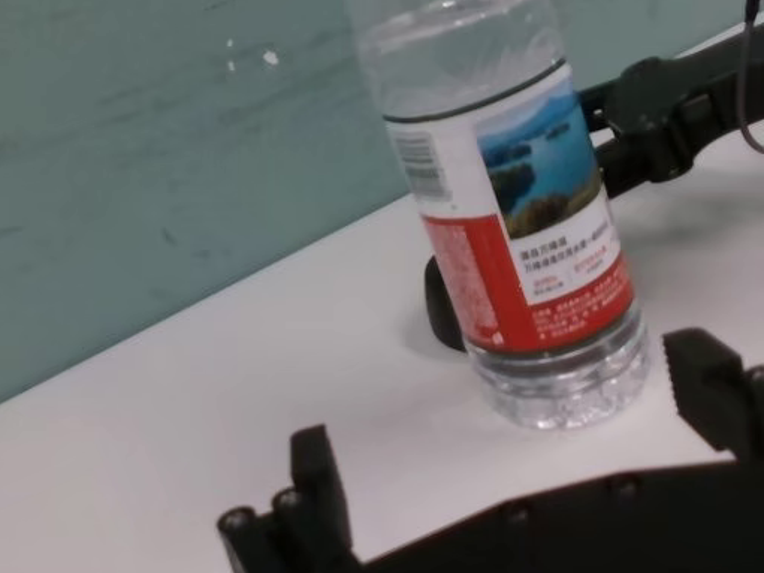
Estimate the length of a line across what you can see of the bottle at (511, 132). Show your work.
Actual size ≈ 5.9 cm
Opposite edges: (402, 164), (582, 112)
Size in the image = √((582 − 402)² + (164 − 112)²) = 187 px
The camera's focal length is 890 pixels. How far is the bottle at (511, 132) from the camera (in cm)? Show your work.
Depth = focal length × actual size / size in the image = 890 × 5.9 / 187 = 28.1 cm
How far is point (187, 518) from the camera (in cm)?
35.7
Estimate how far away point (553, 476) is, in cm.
30.2
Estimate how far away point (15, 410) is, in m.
0.521
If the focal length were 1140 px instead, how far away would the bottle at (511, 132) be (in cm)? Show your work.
Depth = focal length × actual size / size in the image = 1140 × 5.9 / 187 = 36.0 cm
